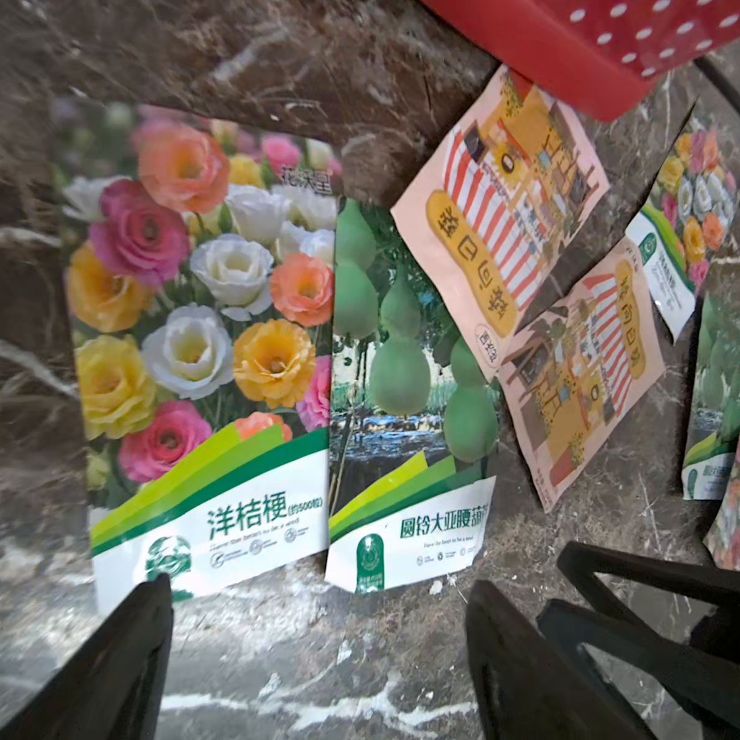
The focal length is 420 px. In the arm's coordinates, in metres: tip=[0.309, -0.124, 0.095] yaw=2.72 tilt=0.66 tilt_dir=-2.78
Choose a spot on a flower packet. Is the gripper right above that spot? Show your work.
Flower packet: at (201, 204)
Where the gripper would land: (215, 499)
Gap right in the picture ≈ -0.003 m
Gap up in the picture ≈ 0.110 m
Picture right, in the arm's axes = (cos(yaw), sin(yaw)) = (cos(2.72), sin(2.72)) = (-0.912, 0.409)
Picture up, in the arm's axes = (-sin(yaw), cos(yaw)) = (-0.409, -0.912)
Move = gap right × picture right + gap up × picture up = -0.003 × (-0.912, 0.409) + 0.110 × (-0.409, -0.912) = (-0.042, -0.102) m
New position = tip + move = (0.309, -0.124) + (-0.042, -0.102) = (0.267, -0.226) m
Distance to move = √((-0.042)² + (-0.102)²) = 0.110 m
Lined up (within 0.02 m)? 0.110 ≥ 0.02, so no
